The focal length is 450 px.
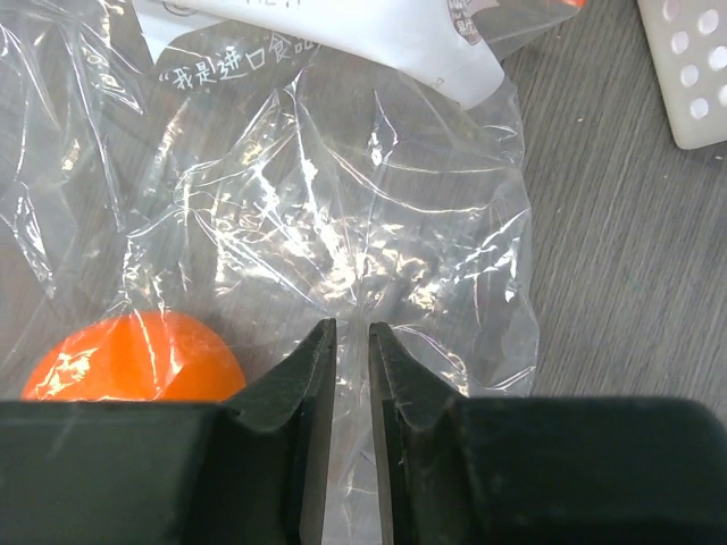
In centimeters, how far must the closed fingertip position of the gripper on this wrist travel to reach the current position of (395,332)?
6.4

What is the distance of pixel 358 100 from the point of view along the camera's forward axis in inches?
8.19

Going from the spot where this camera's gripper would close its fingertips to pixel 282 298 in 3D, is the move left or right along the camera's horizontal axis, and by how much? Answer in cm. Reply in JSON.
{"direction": "left", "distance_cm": 3.3}

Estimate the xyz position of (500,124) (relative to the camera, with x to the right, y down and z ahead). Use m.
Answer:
(0.068, -0.073, 0.210)

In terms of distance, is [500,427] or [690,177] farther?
[690,177]

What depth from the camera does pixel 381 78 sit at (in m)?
0.208

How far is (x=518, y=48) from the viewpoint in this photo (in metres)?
0.210

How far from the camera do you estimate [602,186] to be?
212mm

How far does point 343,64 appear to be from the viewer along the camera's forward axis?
0.208 metres

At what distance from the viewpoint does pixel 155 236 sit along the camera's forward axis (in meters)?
0.207

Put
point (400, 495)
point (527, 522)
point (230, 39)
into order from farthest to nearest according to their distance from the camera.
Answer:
point (230, 39)
point (400, 495)
point (527, 522)

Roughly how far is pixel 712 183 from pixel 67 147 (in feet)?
1.007

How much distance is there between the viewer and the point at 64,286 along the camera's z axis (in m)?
0.206

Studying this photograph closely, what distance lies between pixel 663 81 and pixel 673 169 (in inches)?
1.62

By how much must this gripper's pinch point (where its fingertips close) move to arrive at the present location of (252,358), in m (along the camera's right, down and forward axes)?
(-0.047, 0.020, 0.059)

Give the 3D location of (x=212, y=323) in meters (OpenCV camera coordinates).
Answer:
(-0.067, 0.021, 0.207)

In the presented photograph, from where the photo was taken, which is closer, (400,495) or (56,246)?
(400,495)

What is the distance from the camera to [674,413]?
34 millimetres

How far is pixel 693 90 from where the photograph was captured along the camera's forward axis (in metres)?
0.189

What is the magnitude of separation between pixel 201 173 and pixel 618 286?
0.673 ft

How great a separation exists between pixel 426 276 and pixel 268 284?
0.242ft

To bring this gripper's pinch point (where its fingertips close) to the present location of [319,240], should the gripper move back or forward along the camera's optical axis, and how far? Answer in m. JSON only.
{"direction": "forward", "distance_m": 0.058}

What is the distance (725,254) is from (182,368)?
25.0 centimetres

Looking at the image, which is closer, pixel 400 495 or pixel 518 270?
pixel 400 495

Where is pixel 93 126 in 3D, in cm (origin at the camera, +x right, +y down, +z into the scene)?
(-12.3, -7.0, 20.5)

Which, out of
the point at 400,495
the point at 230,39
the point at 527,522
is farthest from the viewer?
the point at 230,39

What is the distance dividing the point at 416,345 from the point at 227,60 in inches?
6.25
